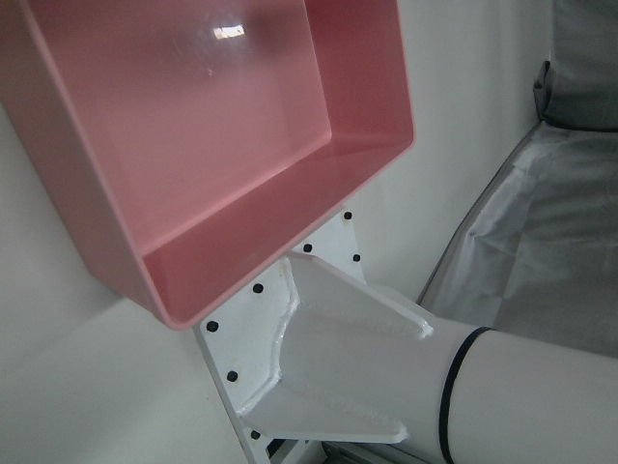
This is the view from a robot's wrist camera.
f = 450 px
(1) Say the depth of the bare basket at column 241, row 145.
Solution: That's 41.9 cm.
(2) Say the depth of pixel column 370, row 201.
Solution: That's 61.5 cm.
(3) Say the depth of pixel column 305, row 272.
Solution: That's 46.3 cm.
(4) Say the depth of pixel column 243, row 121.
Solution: That's 41.7 cm.
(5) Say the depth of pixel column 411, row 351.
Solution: That's 39.0 cm.
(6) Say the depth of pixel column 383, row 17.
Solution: That's 42.2 cm.
